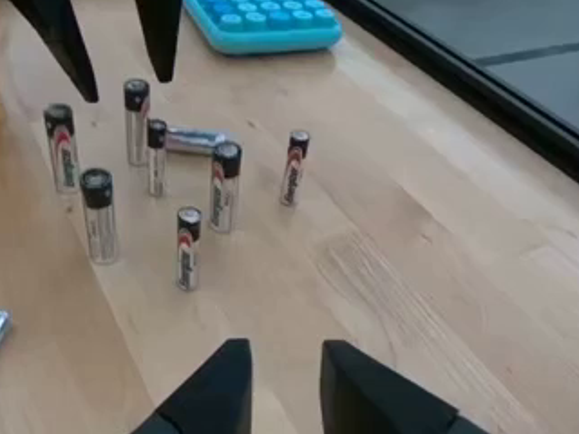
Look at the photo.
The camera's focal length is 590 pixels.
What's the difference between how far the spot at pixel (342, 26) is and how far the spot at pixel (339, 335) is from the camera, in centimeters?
About 25.8 cm.
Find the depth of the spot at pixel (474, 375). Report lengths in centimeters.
About 25.4 cm.
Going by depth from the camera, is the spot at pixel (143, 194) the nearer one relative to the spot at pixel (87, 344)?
No.
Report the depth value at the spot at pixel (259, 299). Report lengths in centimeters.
About 26.8 cm.
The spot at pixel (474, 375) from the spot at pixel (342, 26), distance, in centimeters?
About 35.1 cm.
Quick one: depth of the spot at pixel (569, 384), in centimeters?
About 25.7 cm.
